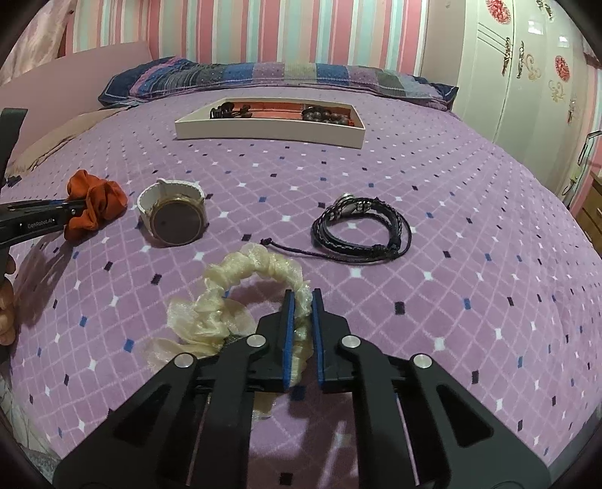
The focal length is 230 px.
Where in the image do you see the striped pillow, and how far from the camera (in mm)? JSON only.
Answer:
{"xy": [263, 77], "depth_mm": 968}

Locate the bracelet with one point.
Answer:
(361, 230)

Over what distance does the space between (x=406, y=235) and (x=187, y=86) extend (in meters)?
1.357

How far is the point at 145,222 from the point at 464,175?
43.6cm

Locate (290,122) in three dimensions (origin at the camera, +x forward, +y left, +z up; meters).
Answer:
(0.329, 0.016, 0.181)

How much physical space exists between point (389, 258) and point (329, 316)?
8.2 centimetres

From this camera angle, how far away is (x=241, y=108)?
0.475 m

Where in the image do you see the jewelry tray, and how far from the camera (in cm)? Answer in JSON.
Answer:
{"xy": [271, 130], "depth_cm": 34.0}

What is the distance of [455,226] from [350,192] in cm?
11.4

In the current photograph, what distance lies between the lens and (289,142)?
34.2 cm

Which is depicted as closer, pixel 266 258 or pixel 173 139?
pixel 266 258

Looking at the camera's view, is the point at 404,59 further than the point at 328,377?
Yes

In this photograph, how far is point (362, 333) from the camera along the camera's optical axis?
0.388ft

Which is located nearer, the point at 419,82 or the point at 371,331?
the point at 371,331

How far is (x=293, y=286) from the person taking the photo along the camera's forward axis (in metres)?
0.121

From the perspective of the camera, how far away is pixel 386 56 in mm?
1276

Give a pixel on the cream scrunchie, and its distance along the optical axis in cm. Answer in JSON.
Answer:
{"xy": [248, 297], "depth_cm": 13.2}

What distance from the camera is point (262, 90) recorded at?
2.806 feet

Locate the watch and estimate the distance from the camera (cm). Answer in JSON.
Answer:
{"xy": [175, 216], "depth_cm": 15.5}

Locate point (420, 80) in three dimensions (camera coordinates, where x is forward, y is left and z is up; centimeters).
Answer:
(117.5, -83.2, 110.9)

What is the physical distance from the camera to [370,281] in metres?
0.143

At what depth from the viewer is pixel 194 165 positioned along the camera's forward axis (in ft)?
0.866
